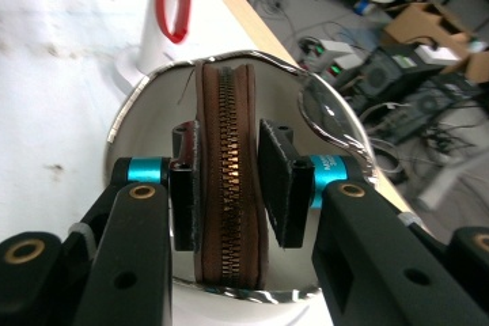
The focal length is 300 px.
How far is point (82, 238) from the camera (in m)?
0.070
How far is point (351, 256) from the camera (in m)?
0.061
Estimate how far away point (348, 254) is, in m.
0.062
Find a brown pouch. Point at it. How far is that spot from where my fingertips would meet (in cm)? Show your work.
Where the fingertips would meet: at (229, 179), depth ≈ 11.2 cm
Brown pouch: at (231, 253), depth ≈ 9.5 cm
Forward = object depth - fingertip depth = 9.5 - 11.2 = -1.7 cm
Right of the fingertips ≈ -0.1 cm
Down from the fingertips ≈ 2.3 cm
Distance = sqrt(forward^2 + right^2 + down^2) = sqrt((-1.7)^2 + (-0.1)^2 + 2.3^2) = 2.9 cm
